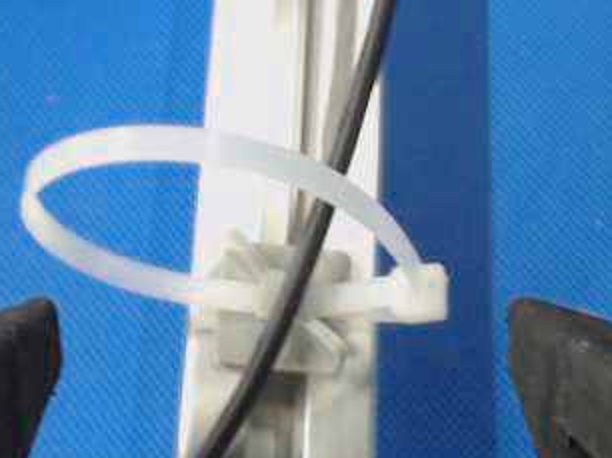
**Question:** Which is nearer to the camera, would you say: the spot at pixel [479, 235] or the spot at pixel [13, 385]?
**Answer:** spot at pixel [13, 385]

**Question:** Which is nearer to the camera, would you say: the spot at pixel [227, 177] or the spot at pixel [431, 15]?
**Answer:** spot at pixel [227, 177]

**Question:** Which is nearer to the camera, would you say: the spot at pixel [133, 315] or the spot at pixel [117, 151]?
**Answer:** spot at pixel [117, 151]

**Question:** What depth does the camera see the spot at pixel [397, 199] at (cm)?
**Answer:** 23.8

